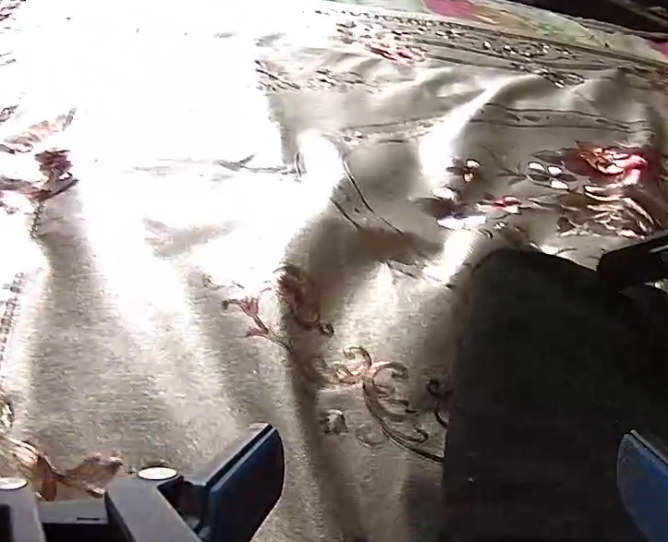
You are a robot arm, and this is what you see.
Distance of the floral bedspread located at (119, 191) from the lens? In millimetres, please. Digits only.
377

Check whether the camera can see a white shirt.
No

